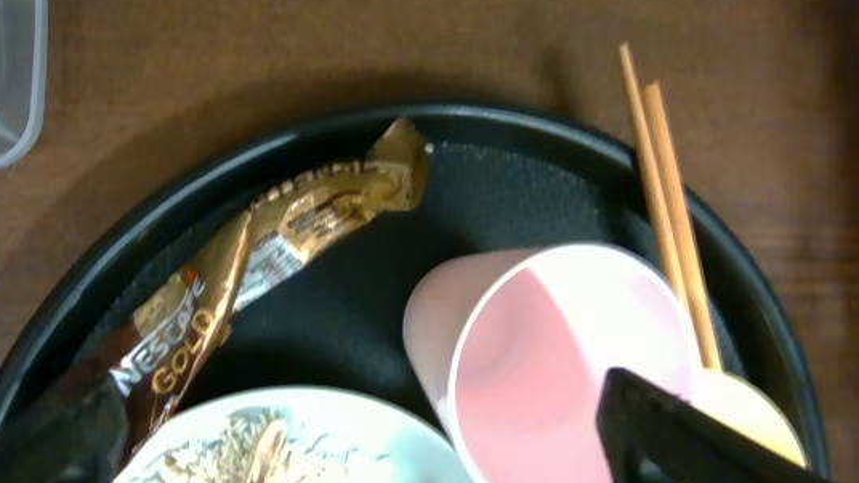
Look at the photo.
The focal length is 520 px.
Q: Which would survive longer if the image were gradually cropped from the left: the brown wrapper at pixel (271,238) or the pink cup at pixel (555,358)?
A: The pink cup.
Q: Starting at the middle of the photo, does the path to the brown wrapper at pixel (271,238) head away from or towards the right border?
A: Away from.
Q: In a NumPy image array indexed as img[row, col] with row 0 at the top, is the row index of the pink cup at pixel (555,358) smaller than that of the brown wrapper at pixel (271,238)?
A: No.
